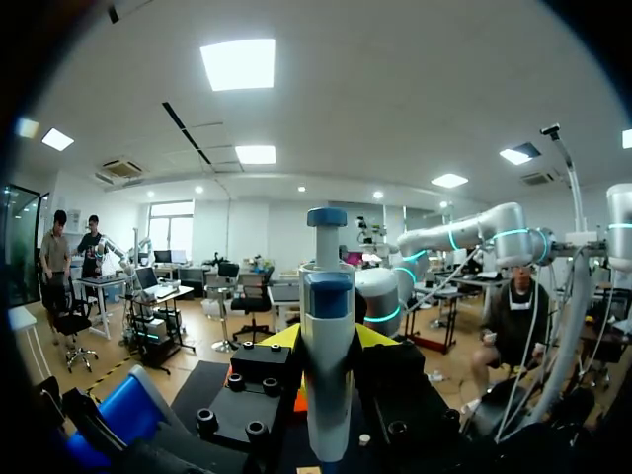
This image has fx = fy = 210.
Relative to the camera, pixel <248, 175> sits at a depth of 3.51m.
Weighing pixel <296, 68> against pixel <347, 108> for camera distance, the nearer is pixel <296, 68>.
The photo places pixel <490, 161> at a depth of 2.50m.
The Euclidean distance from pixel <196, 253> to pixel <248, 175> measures 2.66m.
